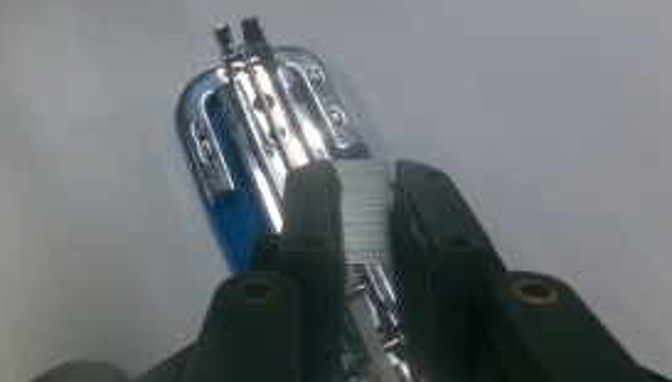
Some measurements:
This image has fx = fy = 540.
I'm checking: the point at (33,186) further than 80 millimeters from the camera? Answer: Yes.
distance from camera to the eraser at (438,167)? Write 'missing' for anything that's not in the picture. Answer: missing
